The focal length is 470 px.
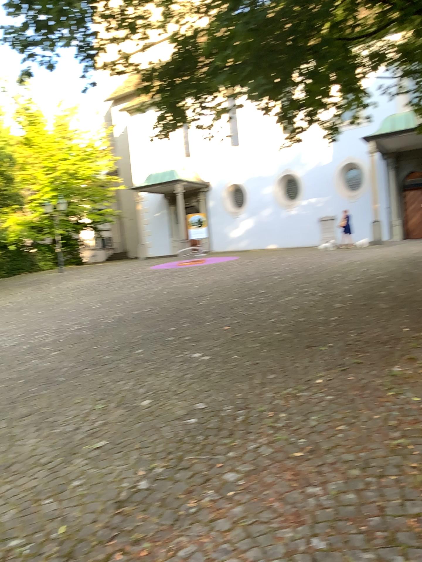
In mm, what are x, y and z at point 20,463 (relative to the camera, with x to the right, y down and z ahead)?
(-1261, 1250, 3094)

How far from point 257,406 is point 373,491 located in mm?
1353

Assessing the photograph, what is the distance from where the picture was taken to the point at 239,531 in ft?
6.82

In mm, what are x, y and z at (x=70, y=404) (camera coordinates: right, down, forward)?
(-1232, 1140, 4117)

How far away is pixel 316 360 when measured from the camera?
14.9ft

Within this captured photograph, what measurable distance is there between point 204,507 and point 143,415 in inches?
55.8

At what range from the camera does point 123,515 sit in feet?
7.56

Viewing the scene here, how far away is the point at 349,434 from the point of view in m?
2.82

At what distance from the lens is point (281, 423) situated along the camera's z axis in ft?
10.2

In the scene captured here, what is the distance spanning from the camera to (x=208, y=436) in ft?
10.1

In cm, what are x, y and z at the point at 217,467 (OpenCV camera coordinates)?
(4, 110, 265)

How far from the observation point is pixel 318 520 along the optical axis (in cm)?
207

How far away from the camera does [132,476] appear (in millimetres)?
2676

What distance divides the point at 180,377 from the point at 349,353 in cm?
168

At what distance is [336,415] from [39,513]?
1901 mm

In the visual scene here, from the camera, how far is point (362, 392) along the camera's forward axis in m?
3.47
